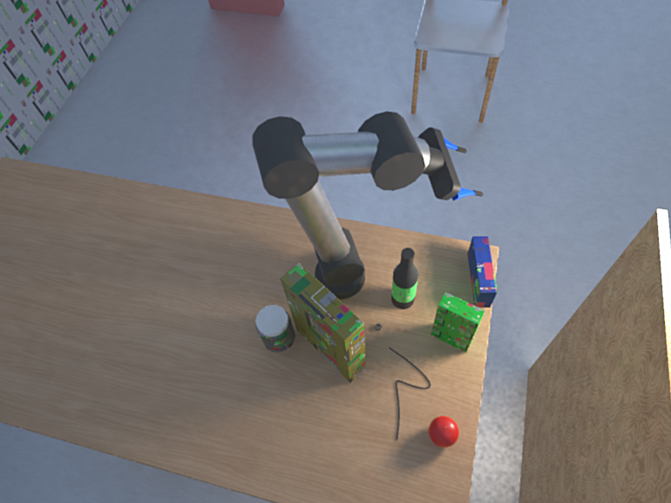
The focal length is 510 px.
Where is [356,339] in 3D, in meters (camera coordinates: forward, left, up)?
(1.039, -0.044, -0.180)

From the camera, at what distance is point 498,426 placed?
1981mm

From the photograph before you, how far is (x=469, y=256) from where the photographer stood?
4.468 ft

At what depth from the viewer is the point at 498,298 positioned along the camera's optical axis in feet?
7.43

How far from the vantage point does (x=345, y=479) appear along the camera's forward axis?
3.650 ft

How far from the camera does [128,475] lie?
1.98 metres

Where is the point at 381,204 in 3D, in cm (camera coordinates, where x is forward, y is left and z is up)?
(257.7, -23.3, 23.9)

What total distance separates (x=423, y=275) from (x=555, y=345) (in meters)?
0.70

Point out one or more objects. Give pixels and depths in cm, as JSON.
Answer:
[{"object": "jar", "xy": [275, 329], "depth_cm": 118.4}, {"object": "bottle", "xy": [404, 281], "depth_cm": 119.1}, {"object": "box", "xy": [326, 322], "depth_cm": 101.0}]

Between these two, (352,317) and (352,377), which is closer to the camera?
(352,317)

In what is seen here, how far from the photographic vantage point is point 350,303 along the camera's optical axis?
4.371 feet

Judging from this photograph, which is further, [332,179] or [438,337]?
[332,179]

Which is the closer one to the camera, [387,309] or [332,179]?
[387,309]

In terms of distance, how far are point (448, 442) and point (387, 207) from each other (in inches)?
63.24

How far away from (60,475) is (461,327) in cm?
174.7

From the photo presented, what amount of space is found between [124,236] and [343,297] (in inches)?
26.85

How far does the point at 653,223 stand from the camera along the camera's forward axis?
1.14 meters

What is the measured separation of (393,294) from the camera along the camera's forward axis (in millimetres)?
1277
